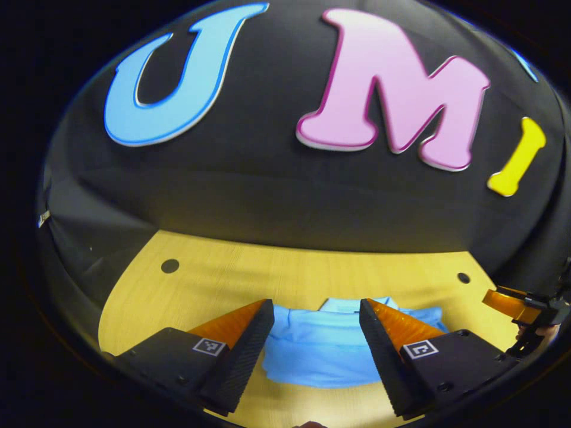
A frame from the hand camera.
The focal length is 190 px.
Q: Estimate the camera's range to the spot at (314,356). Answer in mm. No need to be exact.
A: 244 millimetres
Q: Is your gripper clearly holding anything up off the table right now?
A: No, the gripper's jaws are apart, and nothing is clearly being held up off the table.
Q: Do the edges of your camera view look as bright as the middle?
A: No, the edges and corners fade to black around a brighter, curved wide-angle view.
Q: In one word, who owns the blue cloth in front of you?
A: Unknown
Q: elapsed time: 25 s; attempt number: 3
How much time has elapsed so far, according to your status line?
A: 25 seconds
